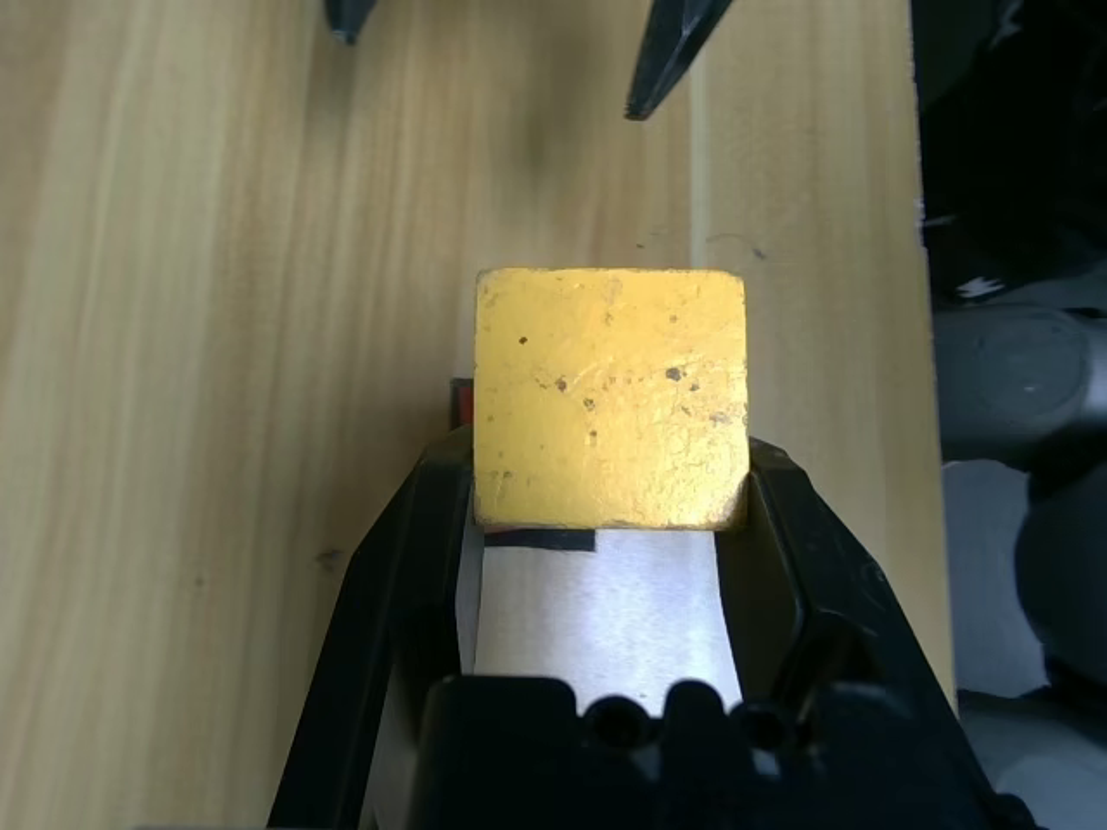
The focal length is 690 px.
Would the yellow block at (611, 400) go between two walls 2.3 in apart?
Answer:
Yes.
